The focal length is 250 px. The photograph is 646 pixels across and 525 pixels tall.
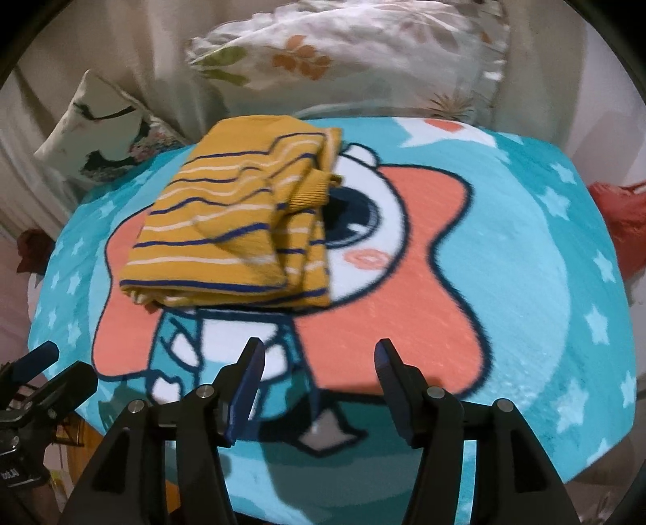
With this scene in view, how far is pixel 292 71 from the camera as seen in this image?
259 millimetres

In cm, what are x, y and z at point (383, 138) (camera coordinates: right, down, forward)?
(8.6, -18.9, 29.1)

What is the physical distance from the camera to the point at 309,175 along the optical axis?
0.688ft

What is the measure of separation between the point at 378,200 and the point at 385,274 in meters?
0.085

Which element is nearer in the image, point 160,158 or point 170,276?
point 170,276

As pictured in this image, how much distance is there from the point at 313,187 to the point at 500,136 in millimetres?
347

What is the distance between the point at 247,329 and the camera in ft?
0.658

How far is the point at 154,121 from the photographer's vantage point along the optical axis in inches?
13.64

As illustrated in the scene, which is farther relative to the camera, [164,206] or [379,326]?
[164,206]

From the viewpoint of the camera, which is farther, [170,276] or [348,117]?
[348,117]

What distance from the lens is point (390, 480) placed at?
0.128 meters

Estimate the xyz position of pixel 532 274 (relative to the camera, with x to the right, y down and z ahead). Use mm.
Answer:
(201, -4, 172)

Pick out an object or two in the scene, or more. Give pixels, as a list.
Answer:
- red cloth (622, 218)

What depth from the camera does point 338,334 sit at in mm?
187

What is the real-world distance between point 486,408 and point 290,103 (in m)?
0.417

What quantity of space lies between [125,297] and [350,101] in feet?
1.353

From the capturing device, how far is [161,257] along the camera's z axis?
187mm

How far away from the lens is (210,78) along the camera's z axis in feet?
0.896
